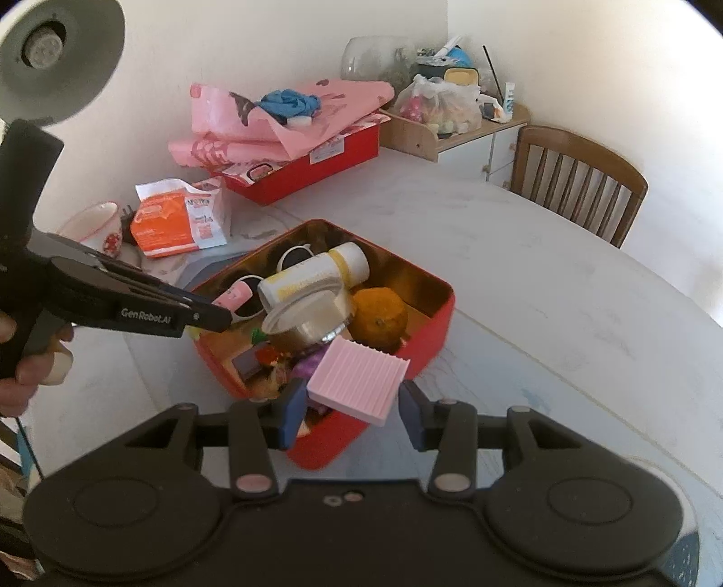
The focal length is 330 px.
Looking at this photo, what's the depth of the surface at (449, 341) (millimetres)?

The distance from the camera to the surface at (449, 341) is 316 millimetres.

If I'm looking through this camera, how far away is the surface at (224, 45) (millimetres)?

In camera coordinates, the surface at (224, 45) has a depth of 489 millimetres.

Estimate depth: the surface at (398, 134). Give it in millimetres.

Measured from the camera, the surface at (398, 134) is 639 millimetres away.

If I'm looking through this camera, how far away is the surface at (274, 156) (millimetres)?

The range from the camera to the surface at (274, 156) is 377 millimetres.

Does the camera see the surface at (548, 405) at a greater distance than the surface at (476, 536)?

Yes

